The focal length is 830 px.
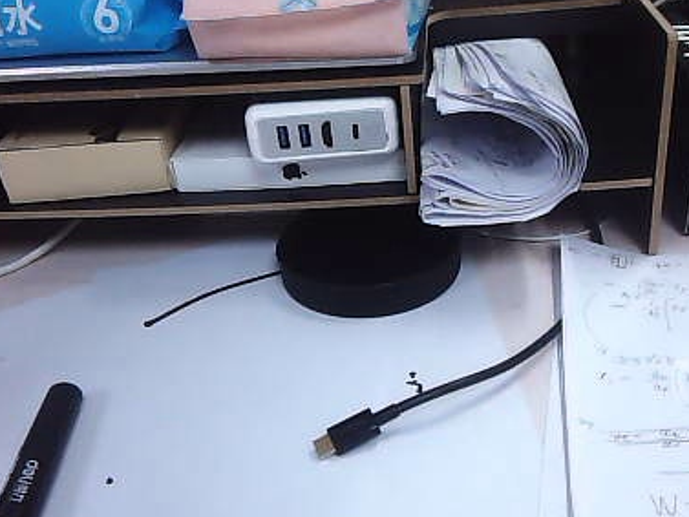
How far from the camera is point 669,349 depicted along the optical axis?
0.36 metres

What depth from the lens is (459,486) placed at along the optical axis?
308 mm

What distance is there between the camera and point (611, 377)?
35.0cm

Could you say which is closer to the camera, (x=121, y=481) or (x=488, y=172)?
(x=121, y=481)

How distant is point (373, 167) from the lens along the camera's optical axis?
0.43 m

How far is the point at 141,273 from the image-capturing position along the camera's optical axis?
0.47 metres

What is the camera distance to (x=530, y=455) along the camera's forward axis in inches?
12.50

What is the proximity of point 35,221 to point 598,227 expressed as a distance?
34.4cm

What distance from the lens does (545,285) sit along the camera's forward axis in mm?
417

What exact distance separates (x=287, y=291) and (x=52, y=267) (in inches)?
5.82

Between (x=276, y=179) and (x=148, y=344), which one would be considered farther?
(x=276, y=179)

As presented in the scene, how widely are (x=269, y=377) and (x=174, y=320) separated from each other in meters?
0.07

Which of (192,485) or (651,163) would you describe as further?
(651,163)

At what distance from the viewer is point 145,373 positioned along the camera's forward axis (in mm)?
391

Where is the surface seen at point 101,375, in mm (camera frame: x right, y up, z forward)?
(-111, -54, 393)

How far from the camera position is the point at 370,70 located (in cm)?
40.0

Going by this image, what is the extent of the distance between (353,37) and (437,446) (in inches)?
7.47

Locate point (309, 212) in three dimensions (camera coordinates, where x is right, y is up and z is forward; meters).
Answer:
(-0.020, 0.026, 0.473)

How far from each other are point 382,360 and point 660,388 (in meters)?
0.12

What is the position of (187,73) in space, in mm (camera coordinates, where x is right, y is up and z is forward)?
(-77, 91, 414)

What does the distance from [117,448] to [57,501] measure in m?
0.03

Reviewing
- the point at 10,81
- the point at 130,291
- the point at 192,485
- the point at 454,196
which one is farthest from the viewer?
the point at 130,291

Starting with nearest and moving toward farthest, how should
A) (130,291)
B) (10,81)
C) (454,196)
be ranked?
(454,196)
(10,81)
(130,291)
